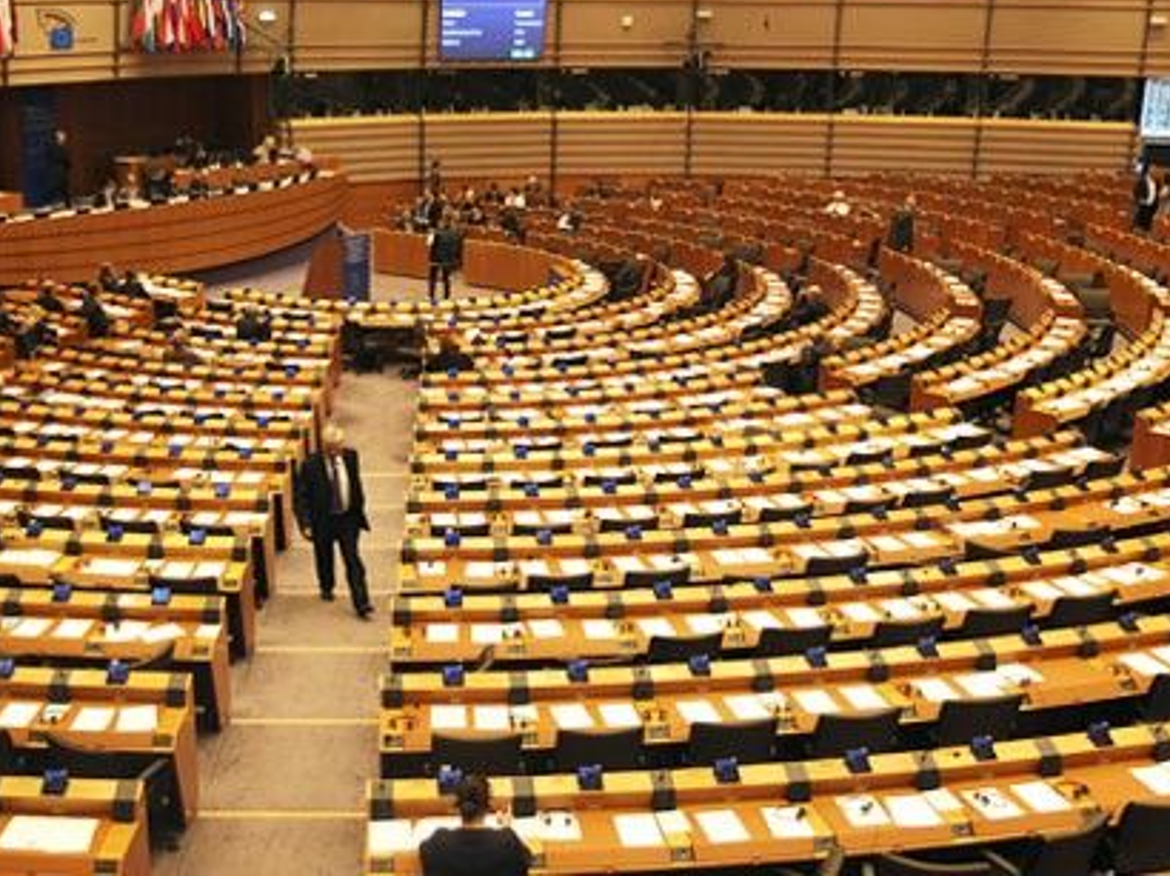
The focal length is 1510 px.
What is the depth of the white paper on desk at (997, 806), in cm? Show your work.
Edges: (963, 793), (1025, 813)
Physical size ≈ 33.8 cm
Size in pixels = sqrt((1025 - 963)^2 + (813 - 793)^2) = 65 px
Depth = focal length * physical size / size in pixels = 1510 * 33.8 / 65 = 785.2 cm
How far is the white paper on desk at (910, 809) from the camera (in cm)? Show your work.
Edges: (883, 799), (944, 823)
Physical size ≈ 33.7 cm
Size in pixels = sqrt((944 - 883)^2 + (823 - 799)^2) = 66 px
Depth = focal length * physical size / size in pixels = 1510 * 33.7 / 66 = 771.0 cm
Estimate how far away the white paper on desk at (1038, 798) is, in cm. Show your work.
Edges: (1010, 786), (1073, 806)
Physical size ≈ 34.3 cm
Size in pixels = sqrt((1073 - 1010)^2 + (806 - 786)^2) = 66 px
Depth = focal length * physical size / size in pixels = 1510 * 34.3 / 66 = 784.7 cm
